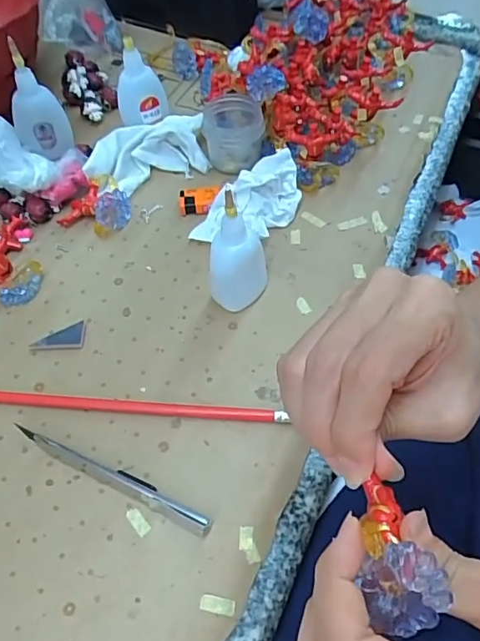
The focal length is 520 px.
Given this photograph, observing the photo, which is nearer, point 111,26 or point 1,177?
point 1,177

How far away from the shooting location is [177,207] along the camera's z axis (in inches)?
17.60

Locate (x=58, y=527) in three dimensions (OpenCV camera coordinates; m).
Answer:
(-0.107, 0.122, 0.304)

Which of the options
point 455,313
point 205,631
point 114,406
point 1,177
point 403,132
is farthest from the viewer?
point 403,132

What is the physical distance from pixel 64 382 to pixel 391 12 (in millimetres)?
513

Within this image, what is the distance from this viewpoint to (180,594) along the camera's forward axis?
0.930ft

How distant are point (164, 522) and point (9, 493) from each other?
9.9cm

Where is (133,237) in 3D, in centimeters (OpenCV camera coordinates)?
(-8.9, -7.0, 43.3)

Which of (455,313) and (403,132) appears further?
(403,132)

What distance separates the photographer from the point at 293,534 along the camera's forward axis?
1.004 ft

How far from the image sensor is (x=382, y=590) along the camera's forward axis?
6.34 inches

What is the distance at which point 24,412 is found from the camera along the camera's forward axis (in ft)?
1.13

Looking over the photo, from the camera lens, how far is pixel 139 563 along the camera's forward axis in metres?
0.29

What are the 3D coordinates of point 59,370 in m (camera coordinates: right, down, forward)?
(-0.127, 0.035, 0.363)

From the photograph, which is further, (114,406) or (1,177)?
(1,177)

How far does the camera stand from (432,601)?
15.9 cm

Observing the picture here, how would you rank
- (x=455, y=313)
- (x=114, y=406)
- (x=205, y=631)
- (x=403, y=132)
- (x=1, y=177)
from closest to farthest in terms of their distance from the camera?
(x=455, y=313) → (x=205, y=631) → (x=114, y=406) → (x=1, y=177) → (x=403, y=132)

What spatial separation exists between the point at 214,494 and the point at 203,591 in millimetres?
52

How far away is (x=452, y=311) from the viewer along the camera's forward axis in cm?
19.1

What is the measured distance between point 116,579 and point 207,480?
0.07m

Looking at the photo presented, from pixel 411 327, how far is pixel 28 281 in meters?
0.31

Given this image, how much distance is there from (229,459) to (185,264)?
0.536 ft

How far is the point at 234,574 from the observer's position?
28.8 centimetres
